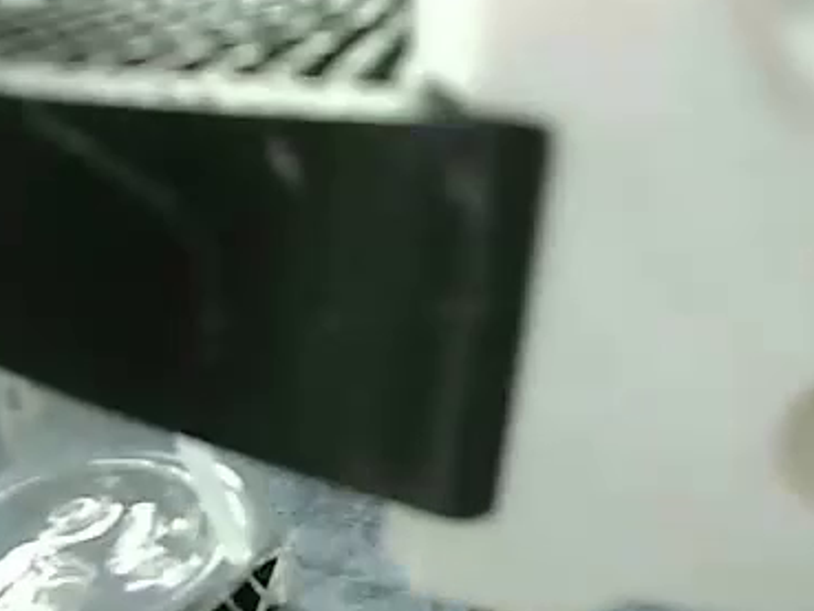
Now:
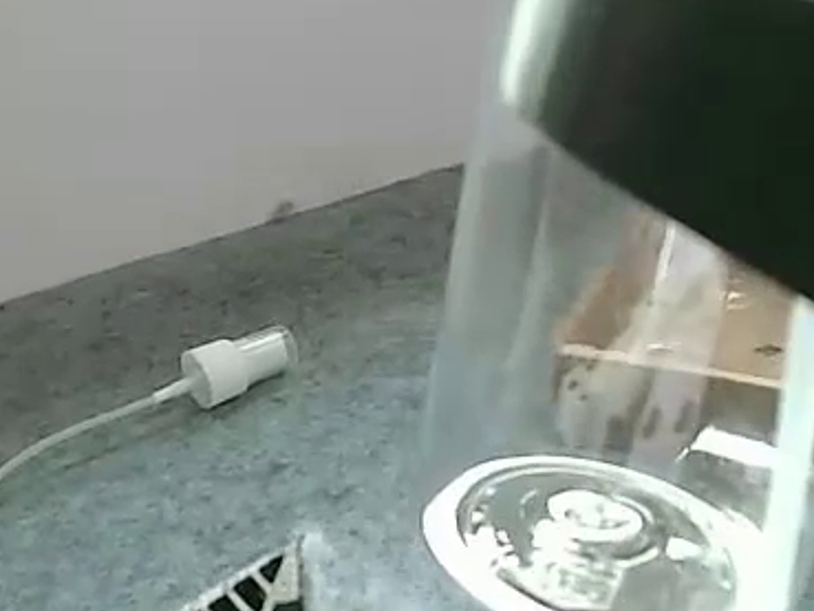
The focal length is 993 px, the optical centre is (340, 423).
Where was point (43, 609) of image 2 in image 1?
out of view
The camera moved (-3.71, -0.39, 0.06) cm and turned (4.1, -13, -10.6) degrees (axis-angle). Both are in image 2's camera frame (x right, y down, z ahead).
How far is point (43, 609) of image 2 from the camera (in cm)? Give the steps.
Same point in image 1: out of view, so can't triangulate
Depth by eye ≈ 29.7 cm
